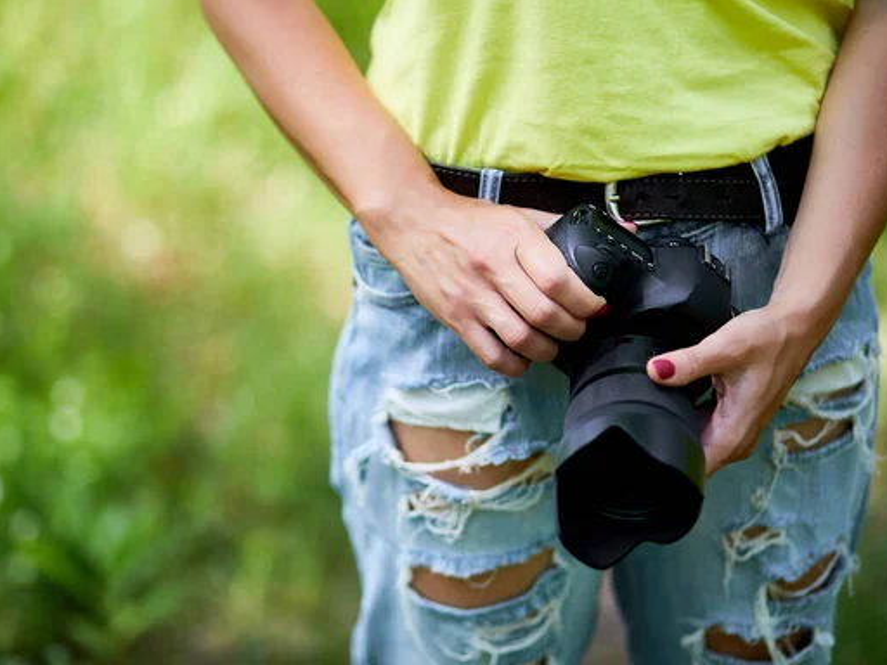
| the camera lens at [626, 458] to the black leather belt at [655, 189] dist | 19.0 centimeters |
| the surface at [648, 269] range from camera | 102.8 centimeters |
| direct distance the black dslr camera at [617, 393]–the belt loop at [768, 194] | 19.9 centimeters |
